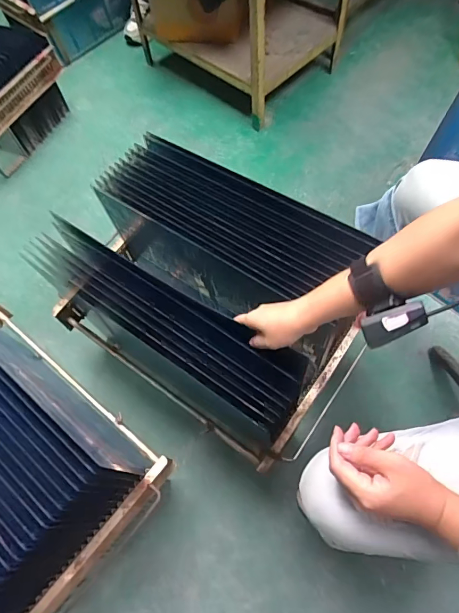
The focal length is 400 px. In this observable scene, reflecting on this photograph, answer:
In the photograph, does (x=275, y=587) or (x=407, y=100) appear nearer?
(x=275, y=587)

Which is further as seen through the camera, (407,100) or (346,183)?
(407,100)

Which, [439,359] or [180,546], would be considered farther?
[439,359]

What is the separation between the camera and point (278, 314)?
51.3 centimetres

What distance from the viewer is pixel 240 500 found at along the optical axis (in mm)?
853

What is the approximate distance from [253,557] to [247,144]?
1.152 m

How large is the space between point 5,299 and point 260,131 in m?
0.955

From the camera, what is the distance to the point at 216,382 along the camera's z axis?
2.596 feet

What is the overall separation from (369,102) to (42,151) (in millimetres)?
1116

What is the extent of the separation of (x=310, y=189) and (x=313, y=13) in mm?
663

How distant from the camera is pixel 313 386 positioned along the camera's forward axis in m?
0.736

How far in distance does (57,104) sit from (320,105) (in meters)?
0.896

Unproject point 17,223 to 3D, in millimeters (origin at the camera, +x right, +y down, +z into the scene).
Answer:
(-664, -260, 1265)

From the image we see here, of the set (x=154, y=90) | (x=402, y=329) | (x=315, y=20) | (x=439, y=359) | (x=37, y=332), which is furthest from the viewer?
(x=154, y=90)

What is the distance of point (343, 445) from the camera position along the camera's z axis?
41.8 cm

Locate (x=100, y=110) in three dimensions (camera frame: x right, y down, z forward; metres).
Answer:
(-0.471, -0.713, 1.471)

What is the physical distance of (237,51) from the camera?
4.455 feet

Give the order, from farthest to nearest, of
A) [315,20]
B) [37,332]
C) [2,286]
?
[315,20] > [2,286] > [37,332]

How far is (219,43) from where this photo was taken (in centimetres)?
139.3

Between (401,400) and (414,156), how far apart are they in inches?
29.82

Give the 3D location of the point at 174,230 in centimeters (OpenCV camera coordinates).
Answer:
(-9.2, -12.7, 67.1)

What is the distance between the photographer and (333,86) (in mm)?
1426

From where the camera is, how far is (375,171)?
1226mm
